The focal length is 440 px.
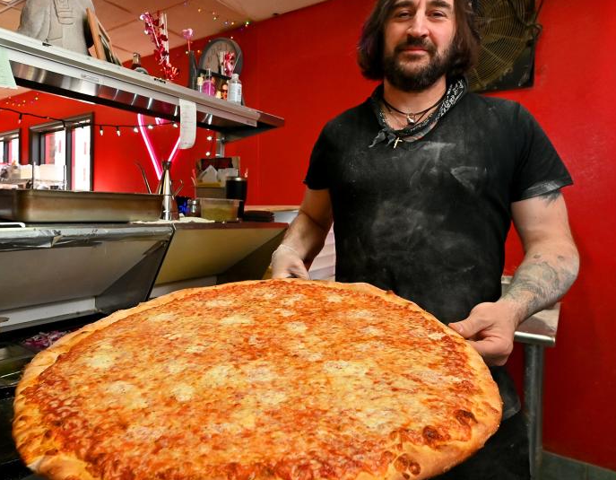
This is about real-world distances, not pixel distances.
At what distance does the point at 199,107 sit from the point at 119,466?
5.56ft

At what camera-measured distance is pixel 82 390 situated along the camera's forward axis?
32.6 inches

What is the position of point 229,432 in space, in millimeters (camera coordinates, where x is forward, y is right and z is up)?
(717, -131, -316)

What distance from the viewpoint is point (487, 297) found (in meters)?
1.36

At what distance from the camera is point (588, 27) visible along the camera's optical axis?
2.70 meters

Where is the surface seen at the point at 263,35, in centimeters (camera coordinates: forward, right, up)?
(402, -42, 187)

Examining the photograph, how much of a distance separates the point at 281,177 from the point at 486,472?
3.06 meters

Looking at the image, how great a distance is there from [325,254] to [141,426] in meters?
1.92

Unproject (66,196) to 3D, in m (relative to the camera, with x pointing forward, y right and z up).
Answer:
(1.48, -0.83, 0.15)

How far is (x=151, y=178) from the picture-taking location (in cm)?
518

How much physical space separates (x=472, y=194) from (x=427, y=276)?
0.28m

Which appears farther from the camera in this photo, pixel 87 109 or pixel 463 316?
pixel 87 109

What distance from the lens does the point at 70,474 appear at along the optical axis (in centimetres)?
65

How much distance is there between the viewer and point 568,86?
2.76 meters

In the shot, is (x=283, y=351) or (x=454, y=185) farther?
(x=454, y=185)

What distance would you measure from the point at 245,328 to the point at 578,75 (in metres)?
2.69

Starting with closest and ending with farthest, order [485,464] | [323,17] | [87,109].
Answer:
1. [485,464]
2. [323,17]
3. [87,109]

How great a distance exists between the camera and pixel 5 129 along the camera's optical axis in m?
7.69

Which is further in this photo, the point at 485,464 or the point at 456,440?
the point at 485,464

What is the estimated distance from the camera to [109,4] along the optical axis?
3.75 m

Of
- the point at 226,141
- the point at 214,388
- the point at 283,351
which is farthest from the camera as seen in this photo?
the point at 226,141

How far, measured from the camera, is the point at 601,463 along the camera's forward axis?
2687 millimetres

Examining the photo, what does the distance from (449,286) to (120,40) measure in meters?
4.61
